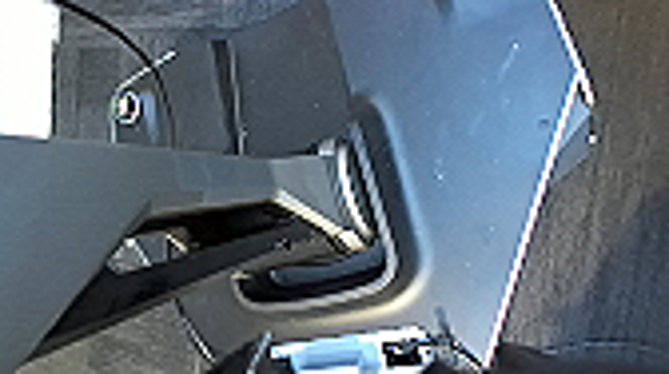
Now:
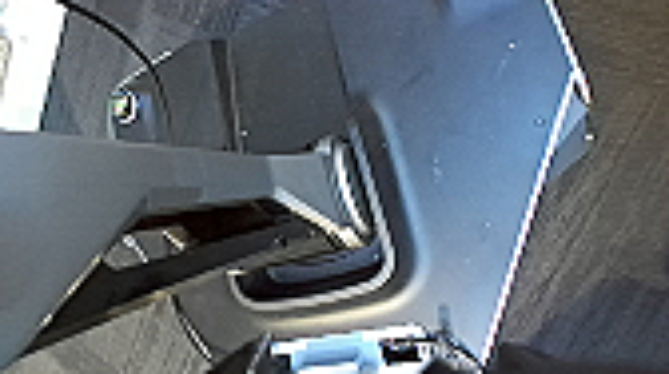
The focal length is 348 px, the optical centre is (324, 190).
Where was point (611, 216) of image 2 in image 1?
[624, 133]
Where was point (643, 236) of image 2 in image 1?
[665, 141]
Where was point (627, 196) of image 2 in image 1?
[632, 108]
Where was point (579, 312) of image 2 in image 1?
[632, 239]
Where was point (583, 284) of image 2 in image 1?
[624, 209]
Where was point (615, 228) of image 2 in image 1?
[633, 143]
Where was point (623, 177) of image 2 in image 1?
[620, 90]
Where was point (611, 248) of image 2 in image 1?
[638, 164]
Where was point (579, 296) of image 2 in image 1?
[625, 223]
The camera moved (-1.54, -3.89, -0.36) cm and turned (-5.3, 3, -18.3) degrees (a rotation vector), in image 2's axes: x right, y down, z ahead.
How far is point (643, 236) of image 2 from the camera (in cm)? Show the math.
In image 1: (665, 141)
Lens distortion: small
Corrected for the turn = (665, 141) rotated by (5.3, -3, 18.3) degrees = (635, 214)
Shift in y = 214 - 236 = -22 px
Pixels from centre = 214 - 190 = 24 px
Depth = (focal length · move down - pixels from centre · move ahead) / shift = (348 · (-3.89) - 24 · (-0.36)) / (-22) = (-1353.72 - (-8.64)) / (-22) = -1345.08 / (-22) = 61.1 cm
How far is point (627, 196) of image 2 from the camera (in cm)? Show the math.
In image 1: (632, 108)
Lens distortion: small
Corrected for the turn = (632, 108) rotated by (5.3, -3, 18.3) degrees = (619, 174)
Shift in y = 174 - 196 = -22 px
Pixels from centre = 174 - 190 = -16 px
Depth = (focal length · move down - pixels from centre · move ahead) / shift = (348 · (-3.89) - (-16) · (-0.36)) / (-22) = (-1353.72 - 5.76) / (-22) = -1359.48 / (-22) = 61.8 cm
